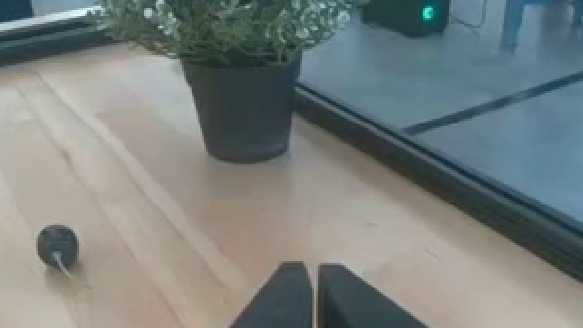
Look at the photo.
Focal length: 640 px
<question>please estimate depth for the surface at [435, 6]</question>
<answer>3.29 m</answer>
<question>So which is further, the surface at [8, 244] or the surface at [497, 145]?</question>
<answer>The surface at [497, 145]</answer>
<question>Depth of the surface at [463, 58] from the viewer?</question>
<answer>3.11 m</answer>
